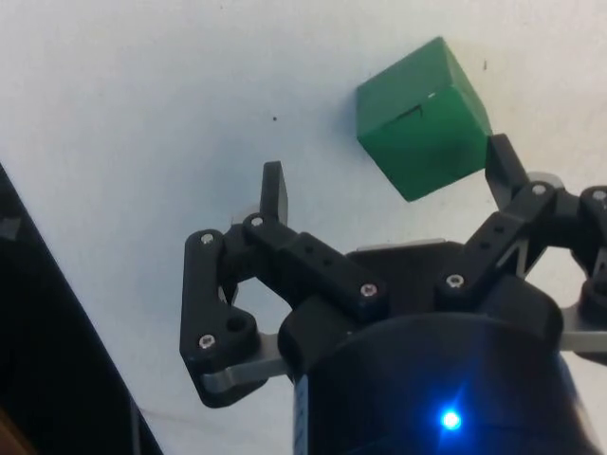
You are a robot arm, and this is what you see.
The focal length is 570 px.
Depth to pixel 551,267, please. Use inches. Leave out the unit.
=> 15.1
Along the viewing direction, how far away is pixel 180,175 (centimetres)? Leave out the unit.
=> 35.8
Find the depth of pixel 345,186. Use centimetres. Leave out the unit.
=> 35.3
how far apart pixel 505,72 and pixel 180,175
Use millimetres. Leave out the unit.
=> 195
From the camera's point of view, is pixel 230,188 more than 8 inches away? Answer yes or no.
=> Yes.
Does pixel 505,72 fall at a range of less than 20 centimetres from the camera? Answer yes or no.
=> No.
